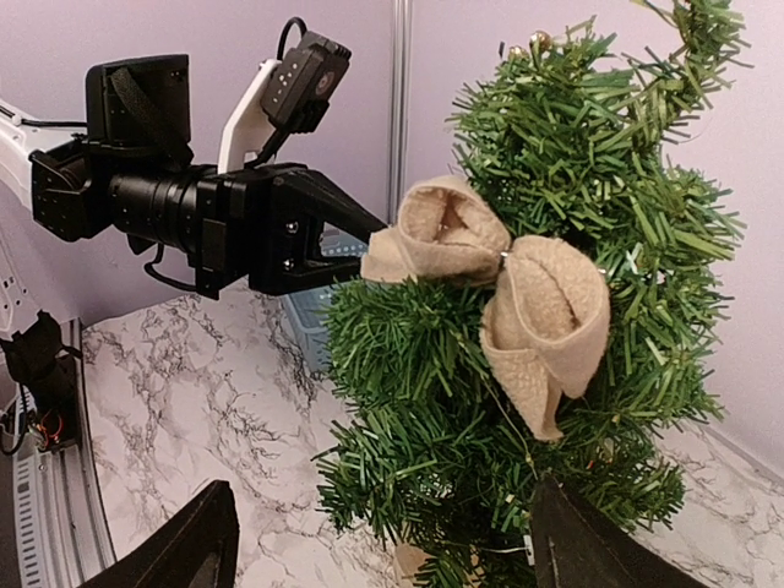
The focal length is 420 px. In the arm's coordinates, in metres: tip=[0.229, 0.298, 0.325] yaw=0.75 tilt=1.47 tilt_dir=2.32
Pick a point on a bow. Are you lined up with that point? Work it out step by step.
Bow: pixel (545, 319)
Where the gripper would land if lowered straight down: below the picture
Error right in the picture ≈ 0.047 m
Error up in the picture ≈ 0.043 m
Picture right, in the arm's axes = (cos(yaw), sin(yaw)) = (cos(0.75), sin(0.75)) = (0.732, 0.682)
Picture up, in the arm's axes = (-sin(yaw), cos(yaw)) = (-0.682, 0.732)
Move = error right × picture right + error up × picture up = 0.047 × (0.732, 0.682) + 0.043 × (-0.682, 0.732) = (0.005, 0.064) m
Goal = tip + move = (0.229, 0.298) + (0.005, 0.064) = (0.234, 0.362) m
Length of the move = √(0.005² + 0.064²) = 0.064 m
Lined up (within 0.02 m)? 0.064 ≥ 0.02, so no
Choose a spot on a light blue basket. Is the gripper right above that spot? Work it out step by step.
Light blue basket: pixel (311, 333)
Where the gripper would land if lowered straight down: below the picture
Error right in the picture ≈ -0.083 m
Error up in the picture ≈ 0.374 m
Picture right, in the arm's axes = (cos(yaw), sin(yaw)) = (cos(0.75), sin(0.75)) = (0.732, 0.682)
Picture up, in the arm's axes = (-sin(yaw), cos(yaw)) = (-0.682, 0.732)
Move = error right × picture right + error up × picture up = -0.083 × (0.732, 0.682) + 0.374 × (-0.682, 0.732) = (-0.316, 0.217) m
Goal = tip + move = (0.229, 0.298) + (-0.316, 0.217) = (-0.087, 0.515) m
Length of the move = √((-0.316)² + 0.217²) = 0.383 m
Lined up (within 0.02 m)? 0.383 ≥ 0.02, so no
